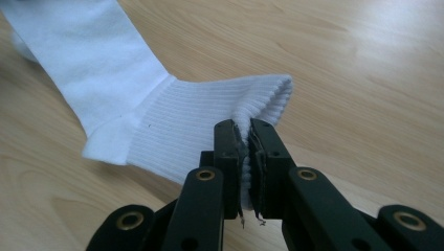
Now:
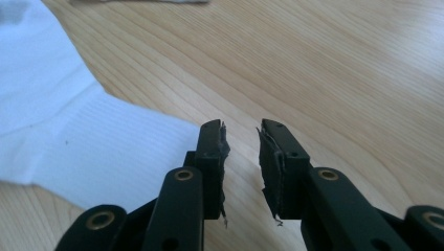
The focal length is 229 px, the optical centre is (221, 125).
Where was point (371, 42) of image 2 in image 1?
[229, 39]
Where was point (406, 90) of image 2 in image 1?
[247, 66]
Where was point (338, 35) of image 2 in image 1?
[208, 37]
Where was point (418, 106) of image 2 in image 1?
[253, 75]
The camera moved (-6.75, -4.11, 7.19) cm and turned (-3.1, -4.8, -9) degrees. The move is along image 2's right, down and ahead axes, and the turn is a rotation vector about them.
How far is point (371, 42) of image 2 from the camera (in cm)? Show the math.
Same point in image 1: (229, 39)
Lens distortion: small
With the camera's turn undone = (229, 39) rotated by (3.1, 4.8, 9) degrees = (263, 28)
Parallax in x = 263 - 371 = -108 px
Pixels from centre = 263 - 221 = 42 px
Depth = (focal length · move right - pixels from centre · move ahead) / parallax = (229 · (-6.75) - 42 · 7.19) / (-108) = (-1545.75 - 301.98) / (-108) = -1847.73 / (-108) = 17.1 cm
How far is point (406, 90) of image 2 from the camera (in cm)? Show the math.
Same point in image 1: (247, 66)
Lens distortion: small
With the camera's turn undone = (247, 66) rotated by (3.1, 4.8, 9) degrees = (277, 58)
Parallax in x = 277 - 406 = -129 px
Pixels from centre = 277 - 221 = 56 px
Depth = (focal length · move right - pixels from centre · move ahead) / parallax = (229 · (-6.75) - 56 · 7.19) / (-129) = (-1545.75 - 402.64) / (-129) = -1948.39 / (-129) = 15.1 cm
